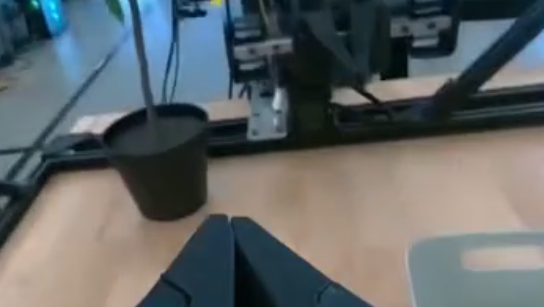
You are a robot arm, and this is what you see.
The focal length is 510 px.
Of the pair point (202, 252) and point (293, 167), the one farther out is point (293, 167).
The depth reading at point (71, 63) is 3933 millimetres.
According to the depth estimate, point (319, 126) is 654 millimetres from the camera.
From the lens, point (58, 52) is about 4258 millimetres away.
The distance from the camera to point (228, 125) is 705 millimetres.
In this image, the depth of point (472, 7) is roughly 895 millimetres.
